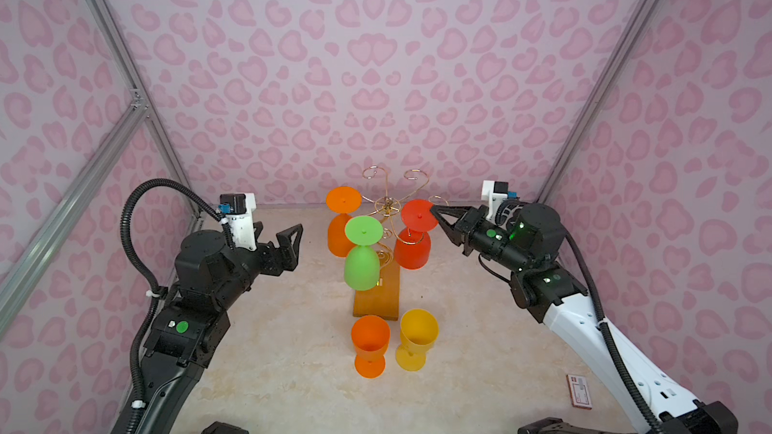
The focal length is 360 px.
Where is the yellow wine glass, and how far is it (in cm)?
(418, 331), 83.5 cm
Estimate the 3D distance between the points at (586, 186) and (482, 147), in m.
0.31
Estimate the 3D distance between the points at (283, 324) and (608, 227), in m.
0.90
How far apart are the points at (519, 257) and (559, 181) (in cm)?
70.6
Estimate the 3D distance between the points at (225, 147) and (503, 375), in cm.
98.6
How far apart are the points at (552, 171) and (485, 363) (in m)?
0.66
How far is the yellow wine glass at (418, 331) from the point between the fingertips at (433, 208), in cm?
30.1
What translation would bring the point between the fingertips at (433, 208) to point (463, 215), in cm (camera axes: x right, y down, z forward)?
4.8, 1.5, -3.7
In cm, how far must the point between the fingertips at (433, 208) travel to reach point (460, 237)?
9.3
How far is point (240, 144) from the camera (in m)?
1.08
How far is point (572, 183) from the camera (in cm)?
111.0
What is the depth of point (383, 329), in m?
0.78
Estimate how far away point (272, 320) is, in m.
0.96
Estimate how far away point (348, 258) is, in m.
0.79
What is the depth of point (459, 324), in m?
0.95
